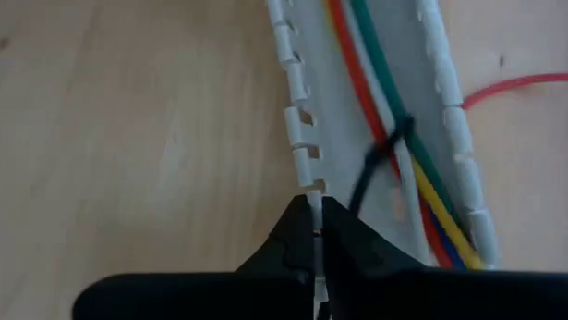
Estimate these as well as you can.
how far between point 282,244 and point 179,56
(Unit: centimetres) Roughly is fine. 10
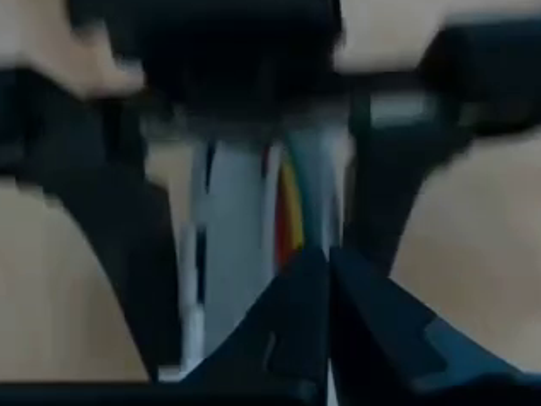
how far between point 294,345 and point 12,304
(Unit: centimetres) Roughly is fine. 19
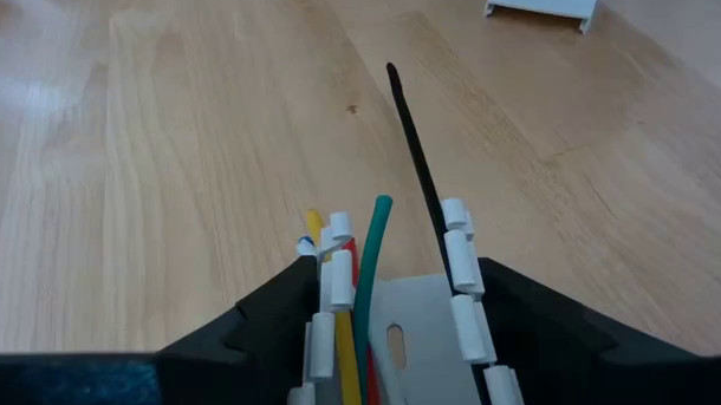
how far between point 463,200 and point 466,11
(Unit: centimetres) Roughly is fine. 12
